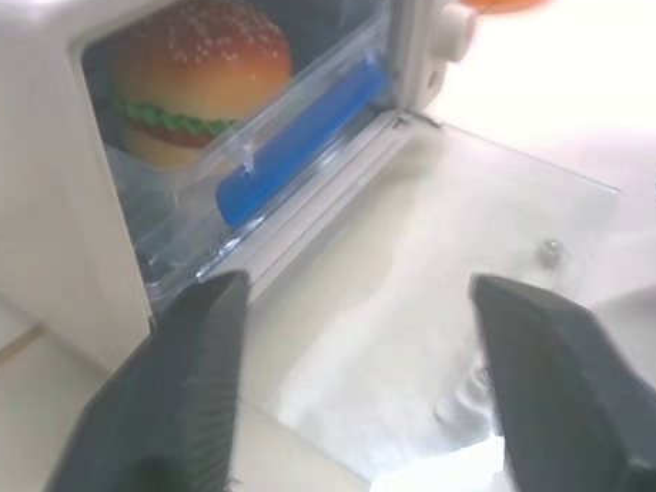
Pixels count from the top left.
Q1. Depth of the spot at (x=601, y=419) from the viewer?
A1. The spot at (x=601, y=419) sits about 0.062 meters away.

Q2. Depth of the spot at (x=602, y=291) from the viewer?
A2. The spot at (x=602, y=291) sits about 0.303 meters away.

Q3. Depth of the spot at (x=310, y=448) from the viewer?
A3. The spot at (x=310, y=448) sits about 0.248 meters away.

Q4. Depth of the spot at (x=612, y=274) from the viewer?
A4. The spot at (x=612, y=274) sits about 0.312 meters away.

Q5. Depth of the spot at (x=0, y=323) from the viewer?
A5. The spot at (x=0, y=323) sits about 0.294 meters away.

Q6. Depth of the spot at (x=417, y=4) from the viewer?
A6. The spot at (x=417, y=4) sits about 0.289 meters away.

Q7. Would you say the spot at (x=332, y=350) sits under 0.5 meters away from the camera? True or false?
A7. true

